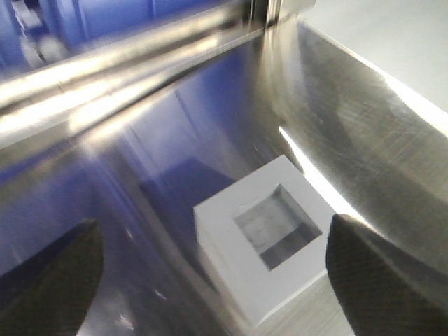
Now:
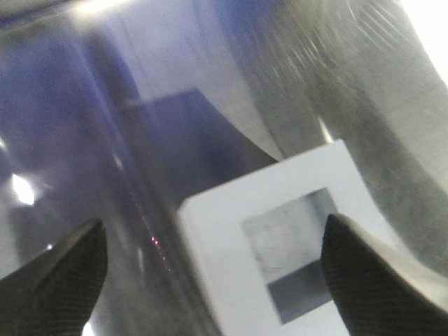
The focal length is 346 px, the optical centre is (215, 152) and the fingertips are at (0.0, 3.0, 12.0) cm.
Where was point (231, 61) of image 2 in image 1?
[214, 134]
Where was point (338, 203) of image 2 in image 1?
[292, 193]
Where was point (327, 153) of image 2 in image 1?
[276, 164]
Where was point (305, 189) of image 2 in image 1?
[269, 189]
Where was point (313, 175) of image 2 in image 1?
[271, 180]
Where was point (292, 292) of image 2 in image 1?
[277, 257]
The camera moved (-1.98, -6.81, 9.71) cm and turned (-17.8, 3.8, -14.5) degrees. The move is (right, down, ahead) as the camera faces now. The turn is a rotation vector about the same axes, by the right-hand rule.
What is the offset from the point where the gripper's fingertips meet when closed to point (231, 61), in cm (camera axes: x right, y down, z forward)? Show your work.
Same point in image 1: (214, 134)
Lens distortion: small
Corrected for the turn = (214, 134) rotated by (17.8, -3.8, 14.5) degrees = (209, 19)
Parallax in y = 19 - 61 = -42 px
Pixels from centre = 19 - 152 = -133 px
Depth = (focal length * move down - pixels from centre * move ahead) / parallax = (346 * (-6.81) - (-133) * 9.71) / (-42) = (-2356.26 - (-1291.43)) / (-42) = -1064.83 / (-42) = 25.4 cm
Right of the camera = (x - centre x) * depth / focal length = (231 - 215) * 25.4 / 346 = 1.2 cm
Down from the camera = (y - centre y) * depth / focal length = (61 - 152) * 25.4 / 346 = -6.7 cm
Offset = (right, down, depth) - fingertips = (1.2, -6.7, 25.4) - (0.0, 3.0, 12.0) = (1.2, -9.7, 13.4) cm
Between the fingers? no
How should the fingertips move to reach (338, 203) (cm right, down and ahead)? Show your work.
Same point in image 1: (292, 193)
Lens distortion: small
Corrected for the turn = (292, 193) rotated by (17.8, -3.8, 14.5) degrees = (270, 101)
Parallax in y = 101 - 203 = -102 px
Pixels from centre = 101 - 152 = -51 px
Depth = (focal length * move down - pixels from centre * move ahead) / parallax = (346 * (-6.81) - (-51) * 9.71) / (-102) = (-2356.26 - (-495.21)) / (-102) = -1861.05 / (-102) = 18.2 cm
Right of the camera = (x - centre x) * depth / focal length = (338 - 215) * 18.2 / 346 = 6.5 cm
Down from the camera = (y - centre y) * depth / focal length = (203 - 152) * 18.2 / 346 = 2.7 cm
Offset = (right, down, depth) - fingertips = (6.5, 2.7, 18.2) - (0.0, 3.0, 12.0) = (6.5, -0.3, 6.2) cm
Between the fingers? no
